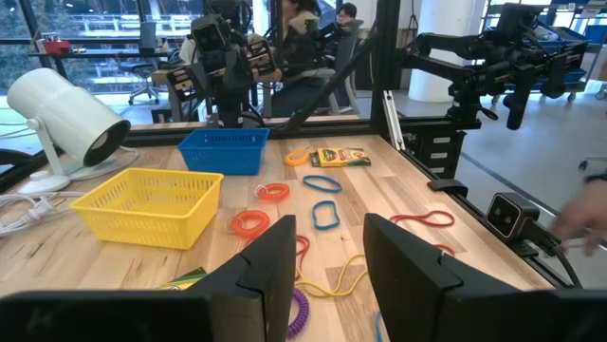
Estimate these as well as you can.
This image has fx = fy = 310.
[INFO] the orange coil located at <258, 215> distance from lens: 43.4 centimetres
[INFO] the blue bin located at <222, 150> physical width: 14.6 centimetres
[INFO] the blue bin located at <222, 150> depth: 53.5 centimetres
